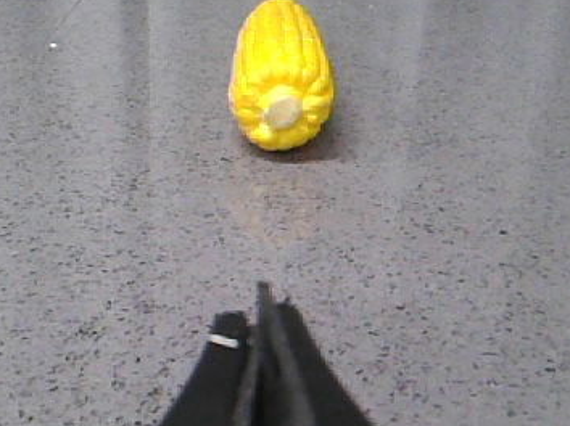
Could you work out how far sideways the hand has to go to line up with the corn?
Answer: Something like 1.1cm to the right.
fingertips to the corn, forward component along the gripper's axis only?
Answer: 24.5cm from the fingertips.
